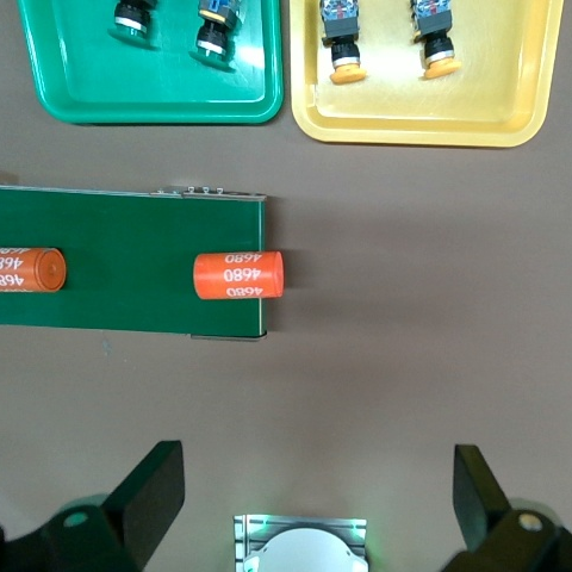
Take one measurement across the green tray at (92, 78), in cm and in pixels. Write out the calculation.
Real size ≈ 25.0 cm
Edges: (31, 61), (280, 61)
Size in the image = 280 - 31 = 249 px
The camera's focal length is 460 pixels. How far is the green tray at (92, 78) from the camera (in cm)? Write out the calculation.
Depth = focal length * real size / size in the image = 460 * 25.0 / 249 = 46.2 cm
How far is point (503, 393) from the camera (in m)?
0.62
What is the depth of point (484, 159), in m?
0.52
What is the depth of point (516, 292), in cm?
57.0
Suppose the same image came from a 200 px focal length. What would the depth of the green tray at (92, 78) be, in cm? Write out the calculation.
Depth = focal length * real size / size in the image = 200 * 25.0 / 249 = 20.1 cm
